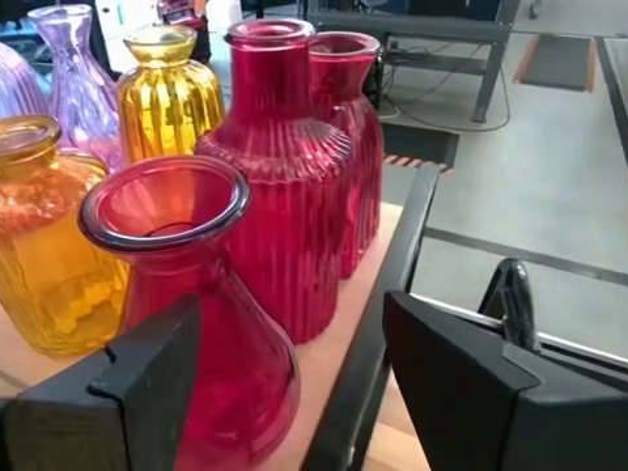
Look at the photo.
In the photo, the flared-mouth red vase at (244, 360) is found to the left of the gripper.
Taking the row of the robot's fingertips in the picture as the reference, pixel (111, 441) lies below it.
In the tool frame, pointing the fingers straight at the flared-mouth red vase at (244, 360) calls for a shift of 1.4 cm to the left and 2.0 cm down.
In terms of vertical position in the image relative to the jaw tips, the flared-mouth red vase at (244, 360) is further down.
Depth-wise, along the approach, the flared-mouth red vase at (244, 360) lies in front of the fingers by 0.6 cm.
